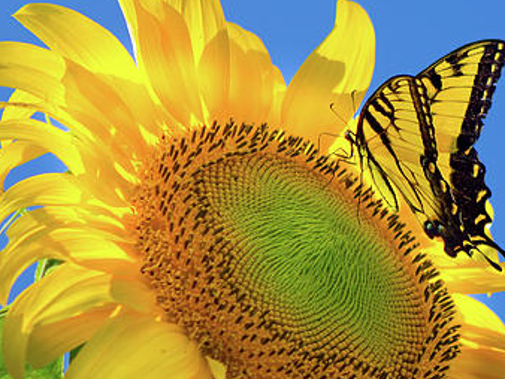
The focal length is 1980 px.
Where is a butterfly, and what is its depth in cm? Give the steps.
Pixel: (435, 145)
Edge pixels: (432, 64), (450, 255)
Apparent size = sqrt((450 - 432)**2 + (255 - 64)**2) = 192 px
True size ~ 7.4 cm
Distance from the camera = focal length * true size / apparent size = 1980 * 7.4 / 192 = 76.3 cm
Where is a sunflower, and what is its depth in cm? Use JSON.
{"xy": [253, 308], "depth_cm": 66.9}
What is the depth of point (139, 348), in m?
0.62
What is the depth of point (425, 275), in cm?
74.2
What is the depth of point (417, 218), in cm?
76.0
